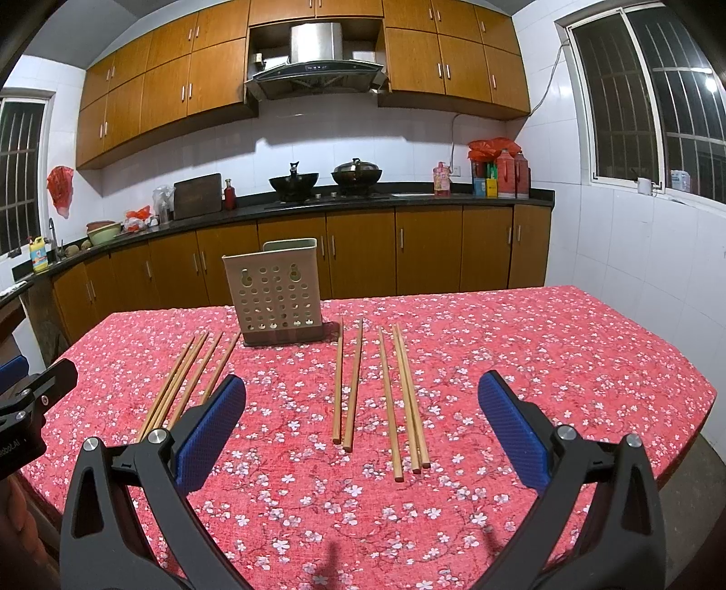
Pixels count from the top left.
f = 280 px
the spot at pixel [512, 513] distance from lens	0.14 m
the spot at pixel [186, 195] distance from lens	1.70 m
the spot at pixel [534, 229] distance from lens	1.61 m
